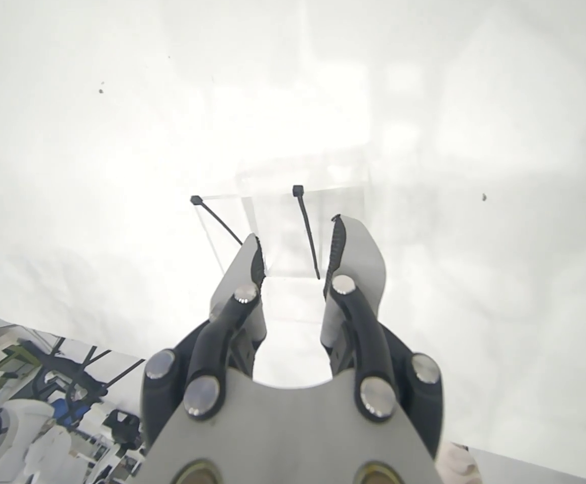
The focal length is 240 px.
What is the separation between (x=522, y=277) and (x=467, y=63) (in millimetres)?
128

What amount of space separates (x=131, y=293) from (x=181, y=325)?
7.3 cm

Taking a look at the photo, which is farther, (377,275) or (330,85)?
(330,85)

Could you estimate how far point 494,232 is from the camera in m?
0.130

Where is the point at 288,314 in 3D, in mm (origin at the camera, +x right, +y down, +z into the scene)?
(-2, 67, 219)

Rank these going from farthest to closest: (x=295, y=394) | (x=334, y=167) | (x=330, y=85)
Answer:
(x=334, y=167), (x=330, y=85), (x=295, y=394)

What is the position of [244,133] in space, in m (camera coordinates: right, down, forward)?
(-0.028, -0.067, 0.139)

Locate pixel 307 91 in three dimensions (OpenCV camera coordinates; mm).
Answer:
(9, -79, 118)

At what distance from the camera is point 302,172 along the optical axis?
142mm

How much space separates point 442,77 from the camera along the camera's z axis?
10.0 cm

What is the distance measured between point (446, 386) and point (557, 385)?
0.257 feet

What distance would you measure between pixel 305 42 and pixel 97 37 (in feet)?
0.409

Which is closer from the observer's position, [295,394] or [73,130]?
[295,394]

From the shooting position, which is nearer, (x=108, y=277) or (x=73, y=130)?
(x=73, y=130)

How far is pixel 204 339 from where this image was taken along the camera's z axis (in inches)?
2.62

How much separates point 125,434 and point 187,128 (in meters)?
6.725

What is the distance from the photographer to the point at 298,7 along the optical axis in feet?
0.330

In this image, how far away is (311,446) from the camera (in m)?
0.058

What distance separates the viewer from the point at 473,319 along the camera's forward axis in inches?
6.56

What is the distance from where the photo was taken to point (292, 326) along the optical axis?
228 mm

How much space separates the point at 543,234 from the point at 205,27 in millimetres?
211

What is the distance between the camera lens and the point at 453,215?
132mm

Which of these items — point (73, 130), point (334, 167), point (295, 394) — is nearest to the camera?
point (295, 394)
